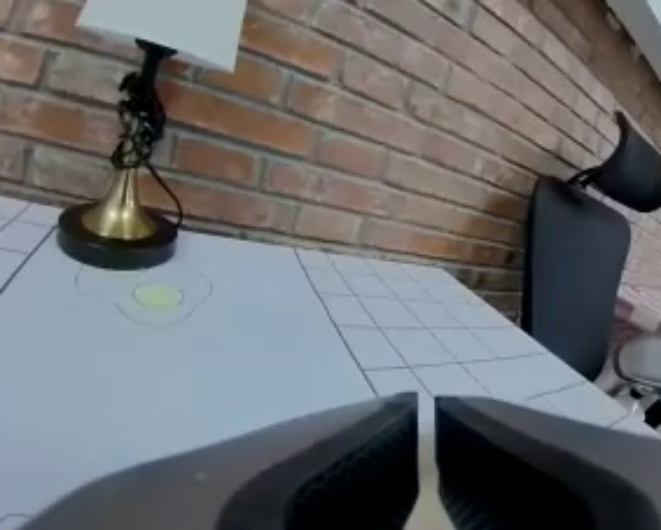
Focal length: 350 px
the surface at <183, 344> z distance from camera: 28.8 centimetres
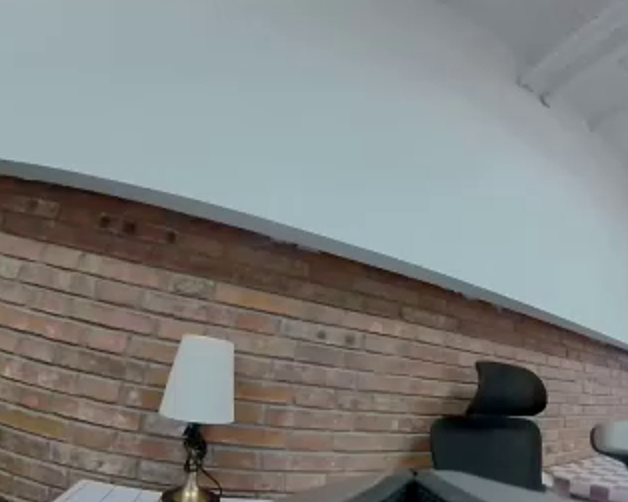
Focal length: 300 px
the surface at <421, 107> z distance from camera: 108.5 centimetres
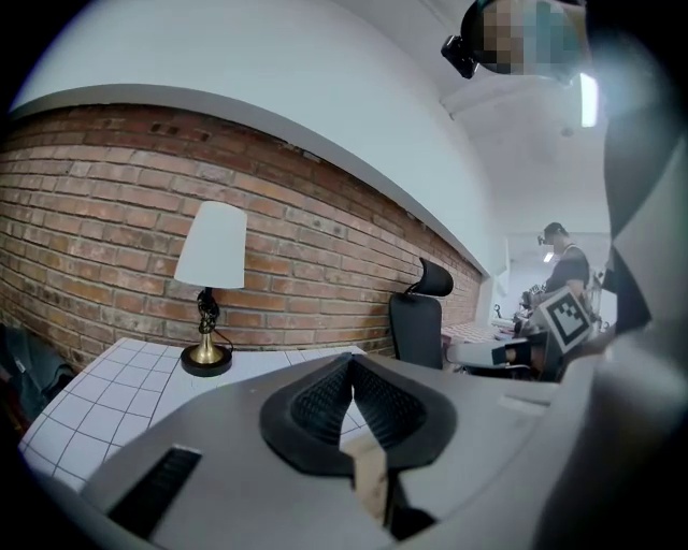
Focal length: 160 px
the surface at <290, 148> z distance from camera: 47.9 centimetres
